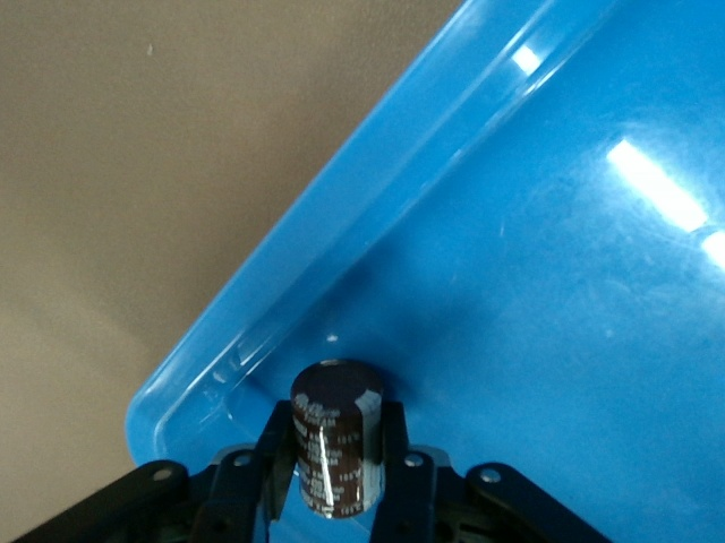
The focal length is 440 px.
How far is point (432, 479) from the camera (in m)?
0.111
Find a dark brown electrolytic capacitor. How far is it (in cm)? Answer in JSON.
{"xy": [339, 447], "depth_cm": 13.5}
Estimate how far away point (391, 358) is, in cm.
15.1
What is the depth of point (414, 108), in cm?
9.2
